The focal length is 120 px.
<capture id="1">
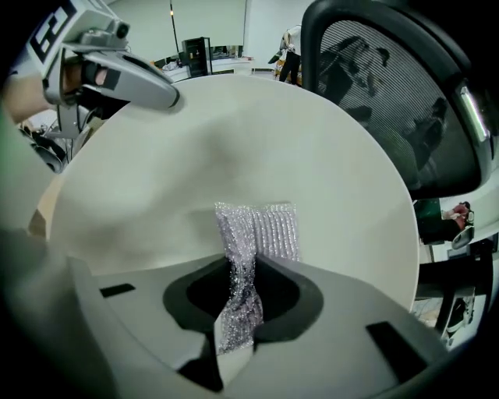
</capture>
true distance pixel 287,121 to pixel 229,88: 8.4 centimetres
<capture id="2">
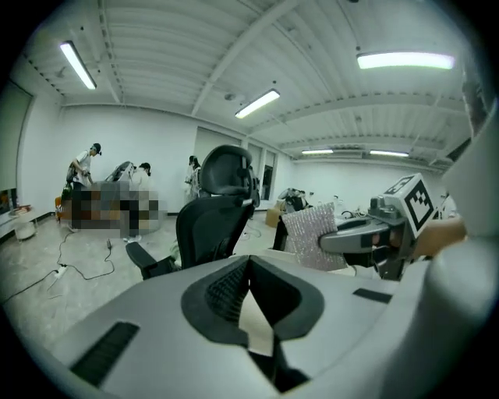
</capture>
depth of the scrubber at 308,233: 17.7 centimetres
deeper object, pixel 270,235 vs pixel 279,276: Pixel 270,235
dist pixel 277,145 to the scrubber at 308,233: 500.0 centimetres
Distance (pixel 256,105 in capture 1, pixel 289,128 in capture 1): 4.9 centimetres
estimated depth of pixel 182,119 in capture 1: 11.3 centimetres
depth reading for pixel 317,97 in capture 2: 165.1 centimetres
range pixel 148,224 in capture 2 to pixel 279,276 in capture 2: 258.2 centimetres
